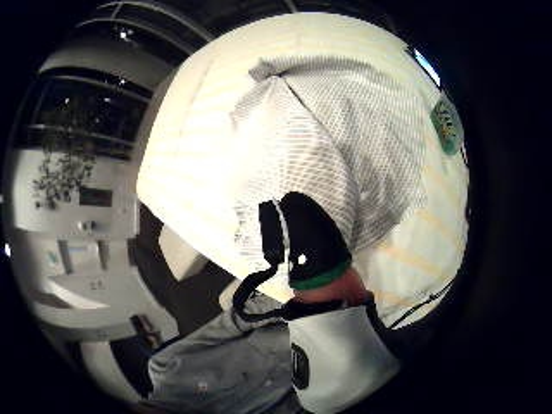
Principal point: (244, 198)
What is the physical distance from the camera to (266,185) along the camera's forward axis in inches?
7.30

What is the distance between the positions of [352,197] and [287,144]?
0.103 m

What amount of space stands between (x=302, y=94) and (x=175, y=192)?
1.309ft

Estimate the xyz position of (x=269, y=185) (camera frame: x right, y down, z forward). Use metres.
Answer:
(0.034, -0.017, 0.182)

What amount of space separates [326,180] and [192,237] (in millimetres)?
320

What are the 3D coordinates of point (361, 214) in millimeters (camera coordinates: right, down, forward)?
(125, 18, 114)

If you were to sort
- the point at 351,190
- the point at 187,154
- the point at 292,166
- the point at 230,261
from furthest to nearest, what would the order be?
the point at 187,154 > the point at 230,261 > the point at 292,166 > the point at 351,190

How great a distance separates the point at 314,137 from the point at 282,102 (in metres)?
0.087

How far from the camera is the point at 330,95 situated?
139 mm

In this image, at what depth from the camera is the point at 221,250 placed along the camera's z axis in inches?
10.43

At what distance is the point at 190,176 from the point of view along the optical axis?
0.335 meters

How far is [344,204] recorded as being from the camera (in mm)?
117

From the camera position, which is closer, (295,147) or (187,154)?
(295,147)

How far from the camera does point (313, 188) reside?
0.140 m

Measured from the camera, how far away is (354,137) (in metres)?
0.127

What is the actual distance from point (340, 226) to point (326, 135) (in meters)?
0.102

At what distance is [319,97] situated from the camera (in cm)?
14.9

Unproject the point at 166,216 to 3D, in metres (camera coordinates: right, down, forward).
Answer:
(-0.264, 0.062, 0.408)

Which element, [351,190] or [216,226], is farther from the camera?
[216,226]

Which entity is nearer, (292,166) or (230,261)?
(292,166)

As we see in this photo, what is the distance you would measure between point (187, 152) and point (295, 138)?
30.9cm

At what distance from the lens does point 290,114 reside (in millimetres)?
162

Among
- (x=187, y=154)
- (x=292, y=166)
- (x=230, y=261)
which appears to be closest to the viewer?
(x=292, y=166)
